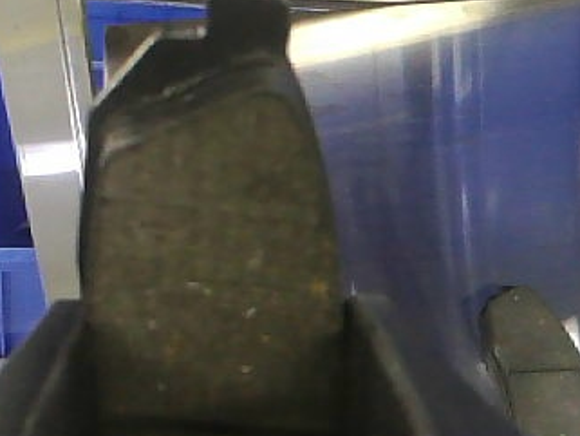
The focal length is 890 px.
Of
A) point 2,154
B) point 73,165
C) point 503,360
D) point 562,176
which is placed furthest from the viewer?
point 2,154

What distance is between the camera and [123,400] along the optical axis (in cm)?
11.1

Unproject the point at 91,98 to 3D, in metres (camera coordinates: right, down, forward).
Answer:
(-0.145, -0.087, 0.638)

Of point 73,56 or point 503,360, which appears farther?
point 73,56

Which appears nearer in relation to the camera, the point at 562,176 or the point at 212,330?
the point at 212,330

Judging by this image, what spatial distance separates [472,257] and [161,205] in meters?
0.359

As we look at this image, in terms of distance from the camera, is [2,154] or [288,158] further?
[2,154]

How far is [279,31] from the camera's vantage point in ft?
0.368

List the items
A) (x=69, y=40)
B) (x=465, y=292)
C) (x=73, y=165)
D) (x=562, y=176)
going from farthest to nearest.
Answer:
(x=73, y=165)
(x=69, y=40)
(x=562, y=176)
(x=465, y=292)

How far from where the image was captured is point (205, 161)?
10.7cm

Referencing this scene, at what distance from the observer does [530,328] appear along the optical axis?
410 mm

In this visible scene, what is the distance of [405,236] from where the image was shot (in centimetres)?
46.1

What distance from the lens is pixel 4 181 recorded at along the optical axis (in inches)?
40.51

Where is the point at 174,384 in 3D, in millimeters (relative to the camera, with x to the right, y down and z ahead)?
(-14, 20, 111)

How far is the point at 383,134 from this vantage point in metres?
0.522

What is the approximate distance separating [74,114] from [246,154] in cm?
55.9

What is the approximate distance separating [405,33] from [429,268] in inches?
8.77

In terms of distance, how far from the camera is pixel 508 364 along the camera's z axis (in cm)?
39.6

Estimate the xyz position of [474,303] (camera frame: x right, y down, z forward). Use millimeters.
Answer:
(85, 39, 429)

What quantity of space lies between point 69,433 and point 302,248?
34 mm

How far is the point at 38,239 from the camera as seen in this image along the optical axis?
72.0 centimetres

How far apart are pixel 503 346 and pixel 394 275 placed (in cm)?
6.1
